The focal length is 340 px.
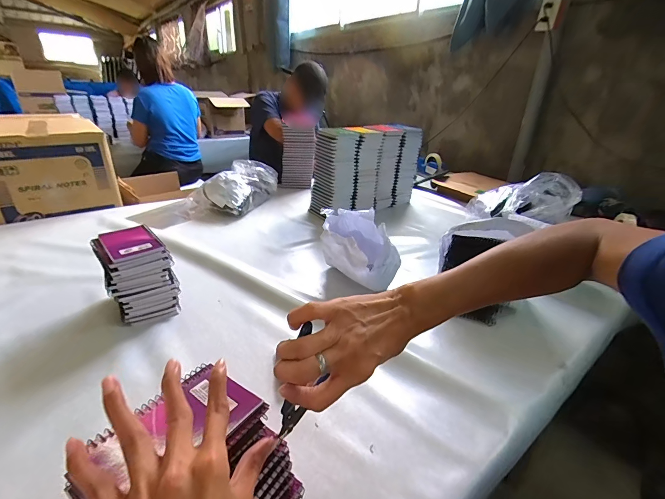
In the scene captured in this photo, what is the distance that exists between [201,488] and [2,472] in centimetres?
36.4

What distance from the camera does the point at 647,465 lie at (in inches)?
54.15

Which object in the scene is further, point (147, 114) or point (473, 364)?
point (147, 114)

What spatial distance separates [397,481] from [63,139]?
1.28 meters

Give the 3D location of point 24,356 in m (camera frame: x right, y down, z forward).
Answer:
(-0.502, 0.175, 0.546)

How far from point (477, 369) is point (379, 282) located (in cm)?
25.1

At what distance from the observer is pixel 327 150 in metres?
1.11

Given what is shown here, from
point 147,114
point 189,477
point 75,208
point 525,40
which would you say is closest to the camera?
point 189,477

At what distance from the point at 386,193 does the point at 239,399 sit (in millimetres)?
1073

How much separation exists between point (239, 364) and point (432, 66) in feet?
6.73

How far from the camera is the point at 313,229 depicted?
1104mm

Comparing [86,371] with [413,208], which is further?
[413,208]

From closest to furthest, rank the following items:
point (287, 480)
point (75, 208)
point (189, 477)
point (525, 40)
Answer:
point (189, 477), point (287, 480), point (75, 208), point (525, 40)

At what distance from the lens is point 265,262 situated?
2.832 ft

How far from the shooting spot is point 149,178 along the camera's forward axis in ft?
5.16

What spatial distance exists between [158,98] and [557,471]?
2646 millimetres

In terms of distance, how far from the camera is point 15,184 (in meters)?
1.01

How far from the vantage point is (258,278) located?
2.552ft

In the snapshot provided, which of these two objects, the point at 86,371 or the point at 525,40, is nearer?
the point at 86,371

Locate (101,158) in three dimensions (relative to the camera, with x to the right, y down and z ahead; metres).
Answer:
(-0.768, -0.302, 1.113)

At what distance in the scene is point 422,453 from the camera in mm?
419

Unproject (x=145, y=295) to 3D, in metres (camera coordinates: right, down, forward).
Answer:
(-0.346, 0.086, 0.620)

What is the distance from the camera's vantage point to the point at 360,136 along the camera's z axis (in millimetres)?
1096
